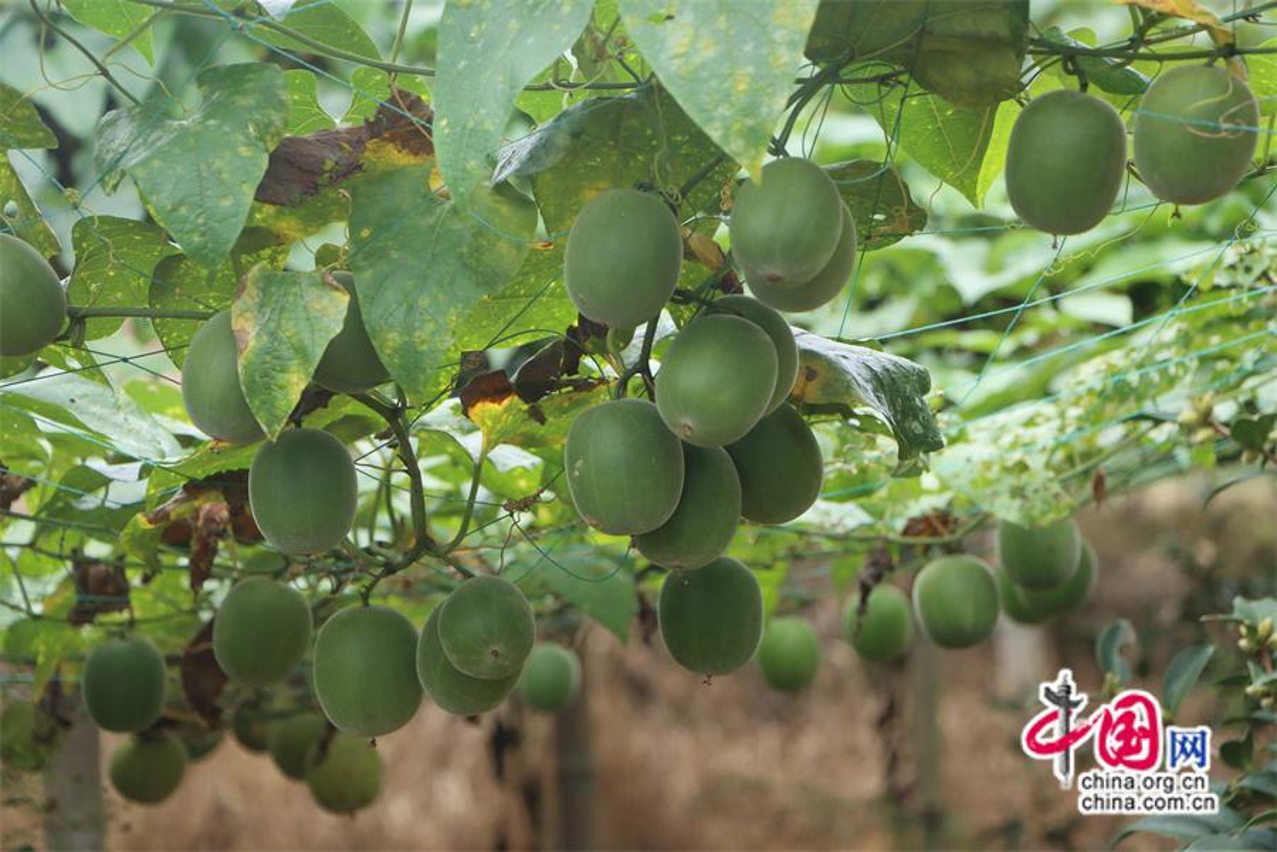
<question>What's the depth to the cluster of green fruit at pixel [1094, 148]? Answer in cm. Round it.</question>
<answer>92</answer>
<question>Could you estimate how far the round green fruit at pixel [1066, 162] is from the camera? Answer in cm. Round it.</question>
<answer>92</answer>
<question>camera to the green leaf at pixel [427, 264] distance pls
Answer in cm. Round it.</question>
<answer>93</answer>
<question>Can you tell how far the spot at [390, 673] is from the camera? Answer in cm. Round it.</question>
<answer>105</answer>
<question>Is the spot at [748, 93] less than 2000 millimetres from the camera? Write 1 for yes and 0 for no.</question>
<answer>1</answer>
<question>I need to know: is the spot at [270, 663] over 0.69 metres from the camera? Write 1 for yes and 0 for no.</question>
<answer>1</answer>
